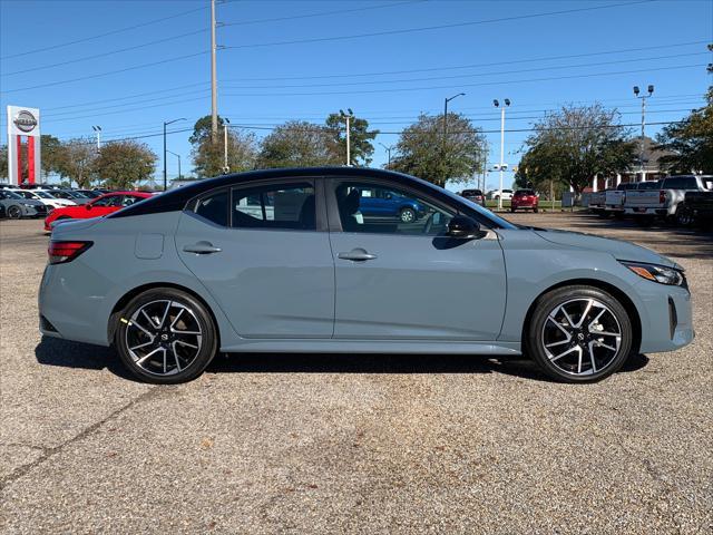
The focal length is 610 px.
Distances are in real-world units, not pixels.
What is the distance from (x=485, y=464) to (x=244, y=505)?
1.28m

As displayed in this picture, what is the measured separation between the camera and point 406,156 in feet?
169

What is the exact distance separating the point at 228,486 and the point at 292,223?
6.72ft

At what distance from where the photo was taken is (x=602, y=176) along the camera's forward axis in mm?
50281

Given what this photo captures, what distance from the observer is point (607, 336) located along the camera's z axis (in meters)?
4.41

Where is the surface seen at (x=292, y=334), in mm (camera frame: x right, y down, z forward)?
(-468, 493, 4461)

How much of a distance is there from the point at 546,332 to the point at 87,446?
3.10 metres

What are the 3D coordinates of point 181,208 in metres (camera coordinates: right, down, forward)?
(-1.31, -0.44, 4.55)

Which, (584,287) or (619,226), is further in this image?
(619,226)

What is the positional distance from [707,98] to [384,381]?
1093 inches

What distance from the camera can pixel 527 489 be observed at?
9.80 ft

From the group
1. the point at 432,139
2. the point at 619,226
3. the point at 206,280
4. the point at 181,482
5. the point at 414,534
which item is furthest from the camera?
the point at 432,139

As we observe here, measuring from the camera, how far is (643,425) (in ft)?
12.3

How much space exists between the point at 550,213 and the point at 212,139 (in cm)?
2794

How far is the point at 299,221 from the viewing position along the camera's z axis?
4512 mm

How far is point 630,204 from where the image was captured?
24266 millimetres

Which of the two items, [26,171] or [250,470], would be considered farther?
[26,171]

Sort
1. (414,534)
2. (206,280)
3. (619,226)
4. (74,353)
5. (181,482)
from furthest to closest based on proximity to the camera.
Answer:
1. (619,226)
2. (74,353)
3. (206,280)
4. (181,482)
5. (414,534)

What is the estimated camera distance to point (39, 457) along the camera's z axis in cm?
336

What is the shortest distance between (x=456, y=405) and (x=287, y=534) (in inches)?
70.3

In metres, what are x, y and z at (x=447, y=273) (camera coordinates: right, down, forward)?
(0.64, 0.04, 4.33)

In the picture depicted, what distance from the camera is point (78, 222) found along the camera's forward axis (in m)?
4.86

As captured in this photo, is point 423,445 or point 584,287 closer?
point 423,445
